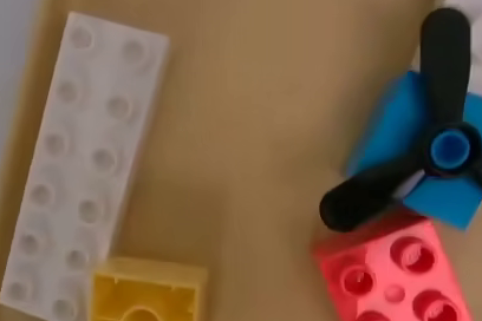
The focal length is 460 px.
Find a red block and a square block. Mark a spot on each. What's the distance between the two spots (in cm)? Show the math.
Red block: at (395, 292), depth: about 12.3 cm
Square block: at (450, 202), depth: about 11.9 cm
Offset in the image plane: about 2.7 cm
Depth offset = 12.3 - 11.9 = 0.4 cm
Total distance = sqrt(offset in the image plane^2 + depth offset^2) = sqrt(2.7^2 + 0.4^2) = 2.7 cm
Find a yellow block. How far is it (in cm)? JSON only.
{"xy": [145, 309], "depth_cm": 13.4}
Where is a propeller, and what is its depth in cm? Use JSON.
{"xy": [448, 150], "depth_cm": 11.2}
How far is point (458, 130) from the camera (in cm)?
11.1
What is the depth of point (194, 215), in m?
0.15
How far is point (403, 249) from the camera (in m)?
0.12
